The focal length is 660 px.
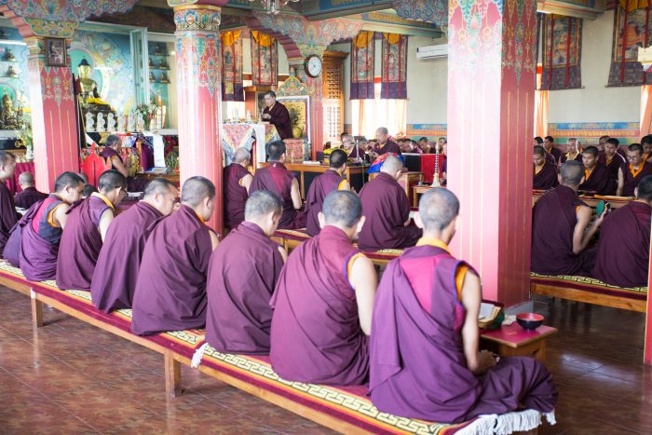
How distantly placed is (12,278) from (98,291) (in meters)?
1.53

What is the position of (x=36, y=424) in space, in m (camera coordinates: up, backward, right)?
(-1.08, -3.42, -1.51)

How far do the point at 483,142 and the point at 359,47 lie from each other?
43.0 feet

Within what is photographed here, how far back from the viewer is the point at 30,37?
8594mm

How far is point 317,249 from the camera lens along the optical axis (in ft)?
9.64

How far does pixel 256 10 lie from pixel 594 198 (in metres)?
7.24

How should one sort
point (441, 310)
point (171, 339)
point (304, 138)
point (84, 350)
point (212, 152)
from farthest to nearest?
point (304, 138), point (212, 152), point (84, 350), point (171, 339), point (441, 310)

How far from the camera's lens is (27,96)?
12.7 meters

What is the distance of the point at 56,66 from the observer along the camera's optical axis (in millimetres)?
8766

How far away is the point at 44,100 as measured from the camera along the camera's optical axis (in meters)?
8.72

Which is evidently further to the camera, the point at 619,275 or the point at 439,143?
the point at 439,143

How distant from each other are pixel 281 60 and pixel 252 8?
6.57 metres

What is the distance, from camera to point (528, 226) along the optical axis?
4648mm

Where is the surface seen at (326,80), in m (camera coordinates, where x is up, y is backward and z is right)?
(3.64, -17.42, 0.01)

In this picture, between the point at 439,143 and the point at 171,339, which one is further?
the point at 439,143

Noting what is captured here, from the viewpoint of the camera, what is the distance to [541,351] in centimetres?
327

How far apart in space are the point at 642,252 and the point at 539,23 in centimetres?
1014

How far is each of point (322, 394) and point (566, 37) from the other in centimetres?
1200

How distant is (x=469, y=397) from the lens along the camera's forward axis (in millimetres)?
2572

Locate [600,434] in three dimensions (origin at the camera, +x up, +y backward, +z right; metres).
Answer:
(-1.08, -3.26, 1.36)

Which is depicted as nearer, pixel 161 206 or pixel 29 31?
pixel 161 206

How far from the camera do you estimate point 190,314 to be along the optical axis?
389cm

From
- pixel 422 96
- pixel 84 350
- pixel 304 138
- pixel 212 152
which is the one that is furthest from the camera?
pixel 422 96
